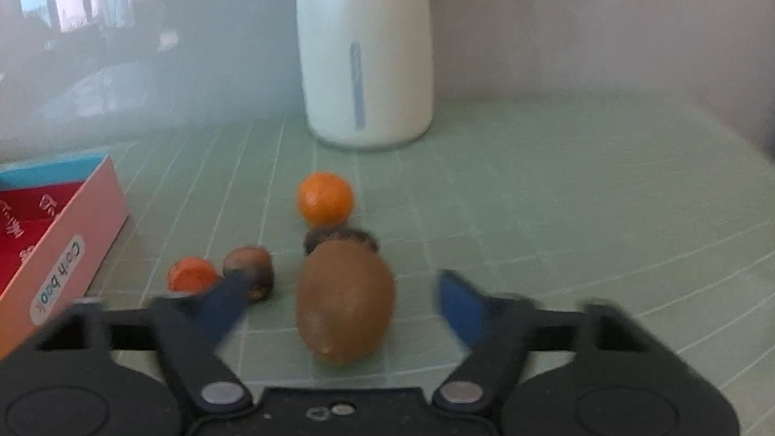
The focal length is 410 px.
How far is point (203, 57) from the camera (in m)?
0.442
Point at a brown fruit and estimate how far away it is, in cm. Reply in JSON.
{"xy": [345, 301], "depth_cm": 16.4}
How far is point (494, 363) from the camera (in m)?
0.063
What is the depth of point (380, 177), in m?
0.324
